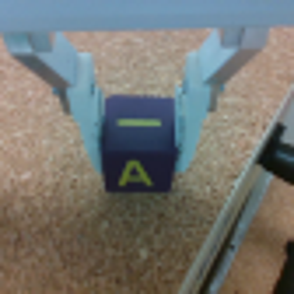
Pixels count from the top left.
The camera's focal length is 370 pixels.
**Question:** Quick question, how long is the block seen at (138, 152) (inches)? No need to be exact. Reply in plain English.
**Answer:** I make the block seen at (138, 152) about 2 inches.

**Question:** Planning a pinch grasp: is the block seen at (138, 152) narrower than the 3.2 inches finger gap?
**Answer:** yep

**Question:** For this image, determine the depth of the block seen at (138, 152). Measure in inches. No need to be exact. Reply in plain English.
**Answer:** Estimated at 7 inches.

